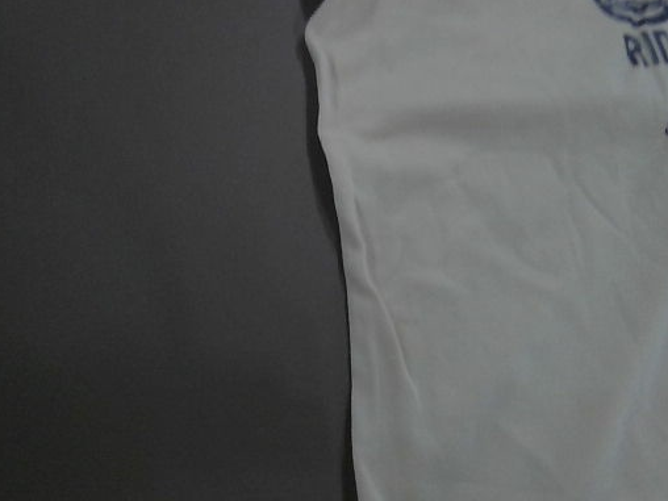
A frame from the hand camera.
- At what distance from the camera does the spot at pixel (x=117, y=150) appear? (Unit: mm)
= 206
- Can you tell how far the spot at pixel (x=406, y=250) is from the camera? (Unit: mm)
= 225
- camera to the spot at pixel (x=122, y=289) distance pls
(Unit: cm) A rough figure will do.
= 20
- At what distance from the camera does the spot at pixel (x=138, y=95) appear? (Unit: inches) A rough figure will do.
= 8
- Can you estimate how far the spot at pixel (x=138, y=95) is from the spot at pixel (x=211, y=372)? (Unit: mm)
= 98
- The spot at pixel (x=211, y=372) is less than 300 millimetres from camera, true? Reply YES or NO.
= YES
